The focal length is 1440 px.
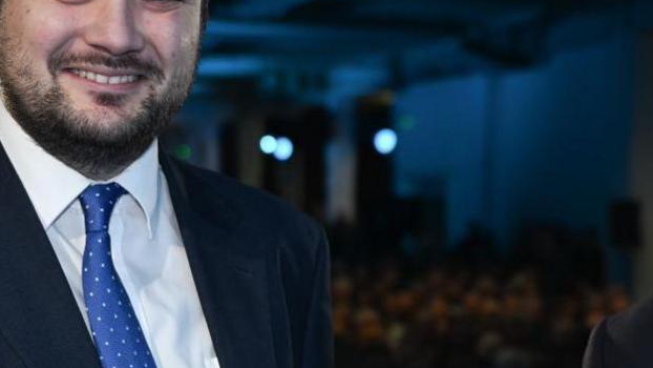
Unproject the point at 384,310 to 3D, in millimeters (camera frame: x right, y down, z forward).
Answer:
(484, 1049, 11910)

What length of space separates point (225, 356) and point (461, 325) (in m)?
7.94

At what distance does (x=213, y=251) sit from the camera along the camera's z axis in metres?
1.86

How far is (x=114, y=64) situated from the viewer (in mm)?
1720

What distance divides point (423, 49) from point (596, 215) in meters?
5.71

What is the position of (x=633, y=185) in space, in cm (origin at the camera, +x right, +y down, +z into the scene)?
(288, 1, 1334)

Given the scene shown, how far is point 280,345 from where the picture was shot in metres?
1.89

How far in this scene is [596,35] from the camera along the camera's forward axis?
46.4ft

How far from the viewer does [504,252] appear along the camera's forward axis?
16.6 metres

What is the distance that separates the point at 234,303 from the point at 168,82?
0.95 ft

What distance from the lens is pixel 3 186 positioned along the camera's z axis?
1.74 meters

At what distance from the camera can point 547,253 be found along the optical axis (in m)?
14.3

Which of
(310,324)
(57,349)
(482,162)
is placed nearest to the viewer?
(57,349)

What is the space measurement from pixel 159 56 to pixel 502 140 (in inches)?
602

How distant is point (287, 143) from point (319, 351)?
767 inches

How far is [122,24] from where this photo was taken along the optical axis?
1701 mm

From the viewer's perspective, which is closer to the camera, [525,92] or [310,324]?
[310,324]

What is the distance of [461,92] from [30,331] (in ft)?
55.3

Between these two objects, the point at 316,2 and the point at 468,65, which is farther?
the point at 468,65

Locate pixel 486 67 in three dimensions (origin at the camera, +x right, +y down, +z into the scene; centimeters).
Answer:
(190, -138, 1705)

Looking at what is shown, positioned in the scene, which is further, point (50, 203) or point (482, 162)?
point (482, 162)

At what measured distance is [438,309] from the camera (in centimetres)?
1043

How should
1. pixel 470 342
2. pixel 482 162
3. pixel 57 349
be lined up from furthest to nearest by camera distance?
pixel 482 162 > pixel 470 342 > pixel 57 349
